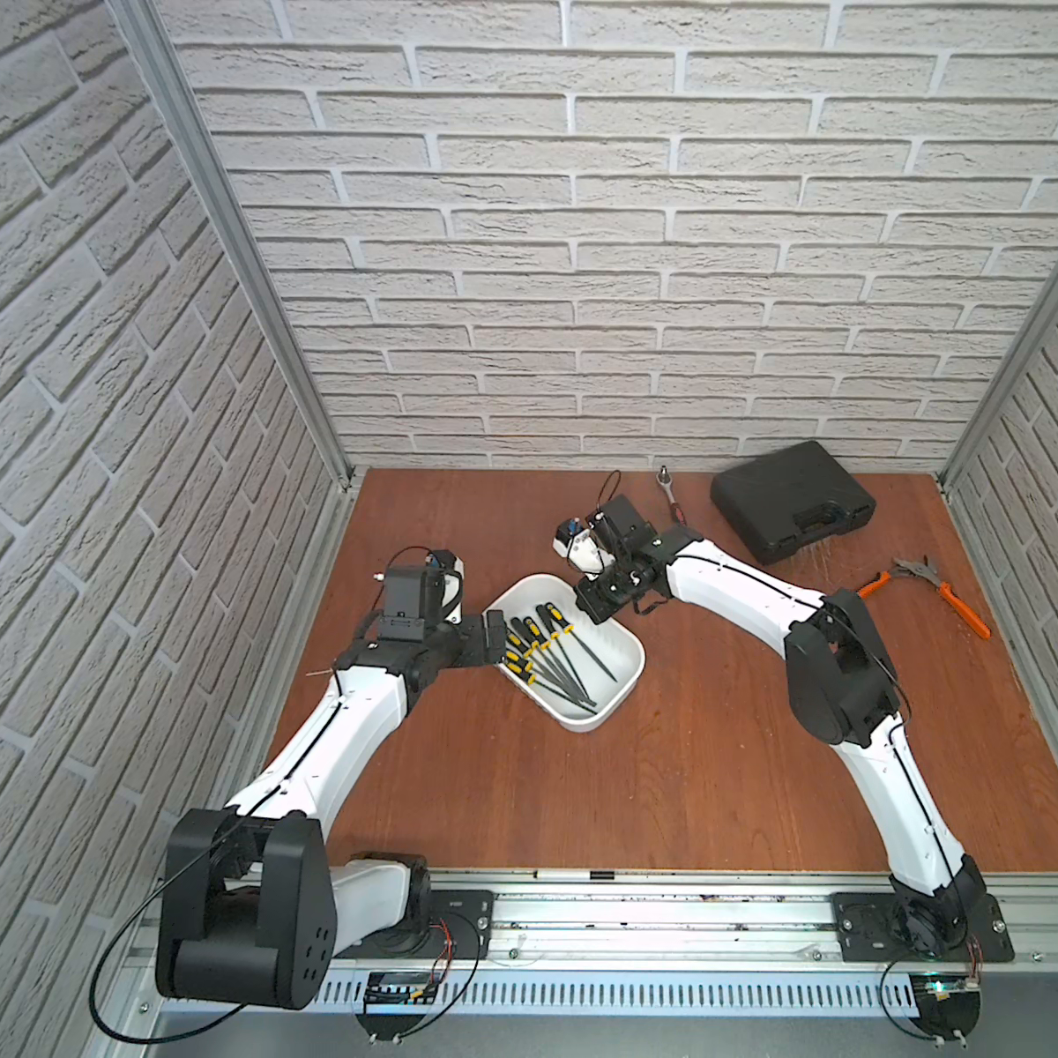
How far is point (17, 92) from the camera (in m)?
0.58
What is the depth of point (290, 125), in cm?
80.7
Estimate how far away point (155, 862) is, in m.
0.78
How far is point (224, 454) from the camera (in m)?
0.90
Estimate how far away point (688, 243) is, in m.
0.93
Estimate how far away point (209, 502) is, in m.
0.86
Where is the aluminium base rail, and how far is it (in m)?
(667, 950), 0.752 m
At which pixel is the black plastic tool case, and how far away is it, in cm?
(779, 504), 113.9 cm
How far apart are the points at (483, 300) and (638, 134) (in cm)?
33.2
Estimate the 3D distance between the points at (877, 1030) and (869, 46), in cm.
111.1
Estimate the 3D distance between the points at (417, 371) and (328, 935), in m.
0.87
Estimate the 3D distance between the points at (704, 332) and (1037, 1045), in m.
1.35
